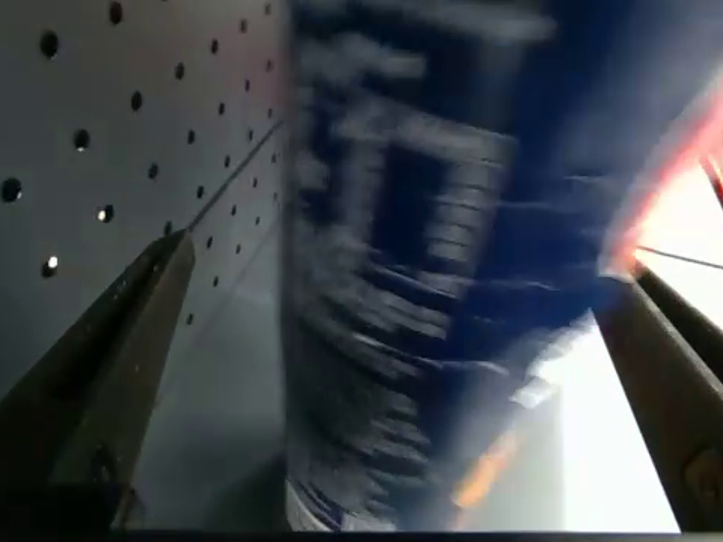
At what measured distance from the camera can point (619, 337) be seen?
0.107m

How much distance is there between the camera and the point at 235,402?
0.185 m

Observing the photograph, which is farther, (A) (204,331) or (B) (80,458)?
(A) (204,331)

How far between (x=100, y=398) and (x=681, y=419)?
97 mm

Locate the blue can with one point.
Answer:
[437,271]

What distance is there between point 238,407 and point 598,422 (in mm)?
139

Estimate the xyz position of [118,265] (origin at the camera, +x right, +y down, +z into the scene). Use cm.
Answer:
(-7.4, -0.2, 15.0)

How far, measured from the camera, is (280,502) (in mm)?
169

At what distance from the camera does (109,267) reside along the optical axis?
0.146 m

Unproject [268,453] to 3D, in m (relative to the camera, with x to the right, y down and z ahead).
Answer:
(-0.033, 0.066, 0.177)

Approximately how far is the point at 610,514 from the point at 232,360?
0.482 ft

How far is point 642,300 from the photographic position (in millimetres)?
99

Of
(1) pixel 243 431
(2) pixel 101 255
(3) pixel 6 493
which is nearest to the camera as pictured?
(3) pixel 6 493

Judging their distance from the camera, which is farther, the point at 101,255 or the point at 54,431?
the point at 101,255

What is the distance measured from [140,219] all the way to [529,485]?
158 mm

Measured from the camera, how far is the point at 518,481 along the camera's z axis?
0.175 m

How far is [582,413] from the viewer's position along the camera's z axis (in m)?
0.198

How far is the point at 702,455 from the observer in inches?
3.30
